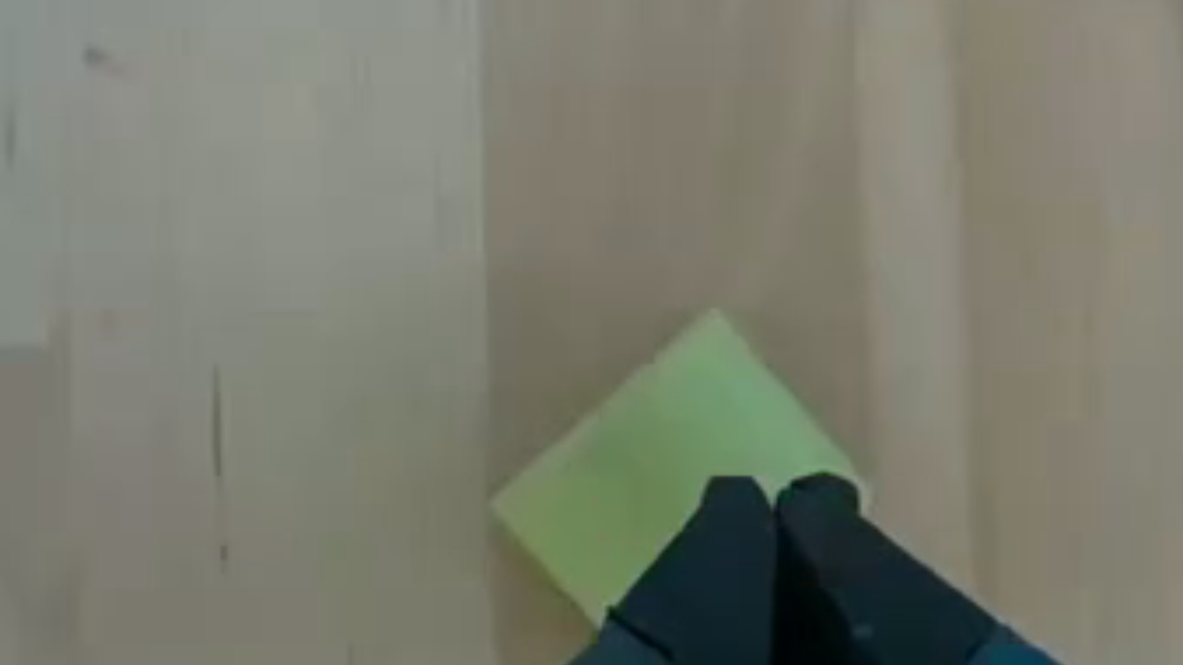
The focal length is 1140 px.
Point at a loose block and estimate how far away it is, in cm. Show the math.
Pixel: (656, 470)
Opposite edges: (557, 587), (784, 390)
Apparent span = √((784 − 557)² + (587 − 390)²) = 301 px
Actual span ≈ 3.6 cm
Distance = focal length × actual span / apparent span = 1140 × 3.6 / 301 = 13.6 cm
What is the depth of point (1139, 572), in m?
0.146
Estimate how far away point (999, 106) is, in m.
0.147
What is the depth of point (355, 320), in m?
0.134
